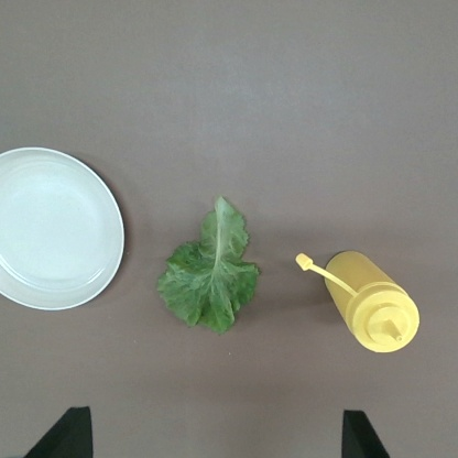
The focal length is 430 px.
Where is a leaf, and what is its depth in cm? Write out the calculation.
Pixel: (206, 283)
Edges: (179, 317), (247, 234)
Size in pixels = √((247 − 179)² + (317 − 234)²) = 107 px
True size ≈ 13.8 cm
Distance = focal length × true size / size in pixels = 430 × 13.8 / 107 = 55.5 cm
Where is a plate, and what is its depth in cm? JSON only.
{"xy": [42, 230], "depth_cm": 53.1}
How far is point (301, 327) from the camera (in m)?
0.566
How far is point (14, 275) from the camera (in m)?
0.542
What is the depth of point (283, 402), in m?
0.594
